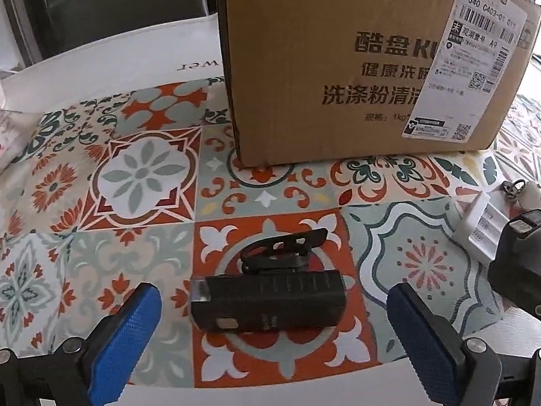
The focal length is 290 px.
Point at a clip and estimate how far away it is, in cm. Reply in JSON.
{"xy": [267, 304], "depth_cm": 12.1}
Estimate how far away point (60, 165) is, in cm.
21.9
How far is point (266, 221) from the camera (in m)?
0.18
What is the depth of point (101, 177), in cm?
20.4
